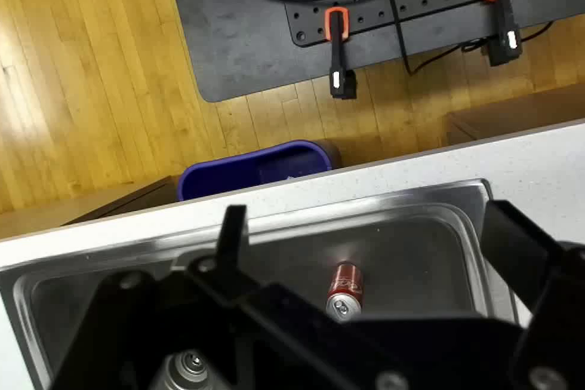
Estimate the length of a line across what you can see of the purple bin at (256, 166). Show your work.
Real size ≈ 42.6 cm
Edge pixels: (178, 183), (330, 151)
Size in pixels = sqrt((330 - 178)^2 + (183 - 151)^2) = 155 px
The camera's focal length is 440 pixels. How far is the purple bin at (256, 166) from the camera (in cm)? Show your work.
Distance from the camera = focal length * real size / size in pixels = 440 * 42.6 / 155 = 120.9 cm
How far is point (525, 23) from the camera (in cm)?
55.8
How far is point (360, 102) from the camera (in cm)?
143.5
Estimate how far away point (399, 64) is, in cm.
139.1
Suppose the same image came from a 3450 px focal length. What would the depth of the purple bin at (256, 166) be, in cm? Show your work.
Distance from the camera = focal length * real size / size in pixels = 3450 * 42.6 / 155 = 948.2 cm
